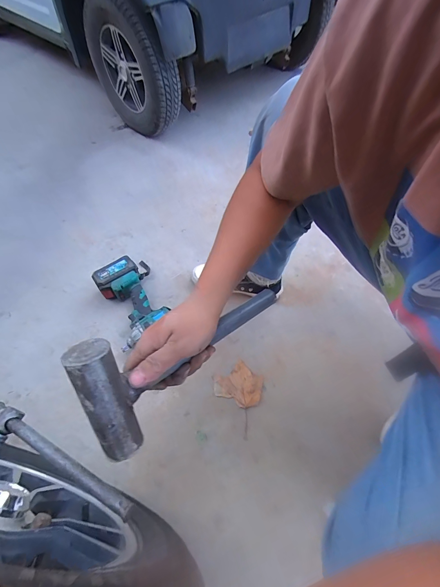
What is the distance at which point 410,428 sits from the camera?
0.346 metres

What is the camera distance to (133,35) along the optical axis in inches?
33.81

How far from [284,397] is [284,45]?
4.694ft

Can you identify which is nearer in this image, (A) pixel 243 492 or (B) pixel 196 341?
(B) pixel 196 341

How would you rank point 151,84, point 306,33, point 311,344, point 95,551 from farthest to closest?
point 306,33 → point 151,84 → point 311,344 → point 95,551

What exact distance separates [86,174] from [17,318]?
0.687m

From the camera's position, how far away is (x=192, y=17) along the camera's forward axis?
0.848 m

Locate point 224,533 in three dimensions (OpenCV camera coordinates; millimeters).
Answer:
(9, 432, 514)

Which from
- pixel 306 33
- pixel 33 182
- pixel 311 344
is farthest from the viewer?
pixel 306 33

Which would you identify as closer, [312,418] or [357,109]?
[357,109]

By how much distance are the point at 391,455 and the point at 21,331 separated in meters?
0.834

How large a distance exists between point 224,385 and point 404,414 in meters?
0.381

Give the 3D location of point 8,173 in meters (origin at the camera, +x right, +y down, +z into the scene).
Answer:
(-0.838, -0.476, 1.126)

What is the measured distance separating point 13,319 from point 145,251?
399 millimetres

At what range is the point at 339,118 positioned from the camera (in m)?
0.220

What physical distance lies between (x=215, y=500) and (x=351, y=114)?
0.634 metres

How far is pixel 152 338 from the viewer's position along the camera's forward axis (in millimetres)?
296

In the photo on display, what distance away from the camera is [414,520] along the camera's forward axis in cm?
25.8

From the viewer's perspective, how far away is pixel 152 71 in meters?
0.944

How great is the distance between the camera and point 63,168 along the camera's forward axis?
114.6 cm

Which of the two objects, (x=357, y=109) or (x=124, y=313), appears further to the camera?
(x=124, y=313)

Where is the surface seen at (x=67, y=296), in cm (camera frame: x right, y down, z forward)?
(-43.1, 0.7, 80.6)

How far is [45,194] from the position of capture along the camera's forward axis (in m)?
1.052
